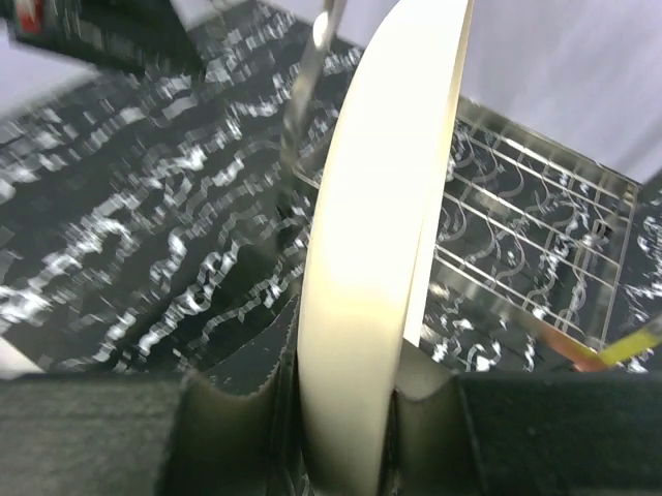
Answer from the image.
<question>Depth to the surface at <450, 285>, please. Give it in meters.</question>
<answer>~0.491 meters</answer>
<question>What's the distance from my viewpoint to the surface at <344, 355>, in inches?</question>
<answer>~3.1 inches</answer>
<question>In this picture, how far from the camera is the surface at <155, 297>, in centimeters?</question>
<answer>~43.1 centimeters</answer>
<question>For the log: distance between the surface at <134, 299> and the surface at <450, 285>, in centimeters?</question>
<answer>~35.8 centimeters</answer>
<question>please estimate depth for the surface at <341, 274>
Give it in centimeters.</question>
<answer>~8.0 centimeters</answer>
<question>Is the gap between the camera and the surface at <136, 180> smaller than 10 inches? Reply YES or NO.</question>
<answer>NO</answer>
